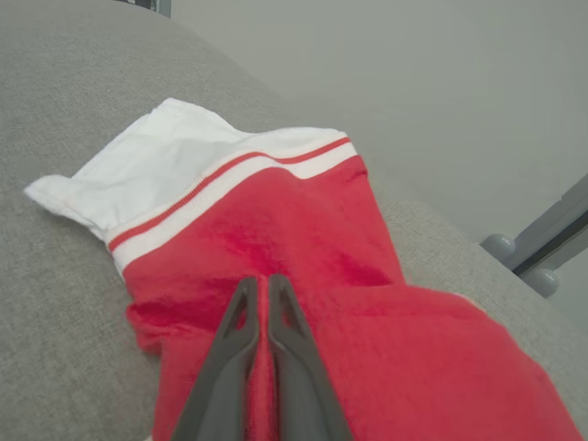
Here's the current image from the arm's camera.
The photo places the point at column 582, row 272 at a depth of 18.3 in.
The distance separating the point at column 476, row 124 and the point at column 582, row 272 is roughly 9.4 in.
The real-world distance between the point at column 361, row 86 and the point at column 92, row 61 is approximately 18.0 in.
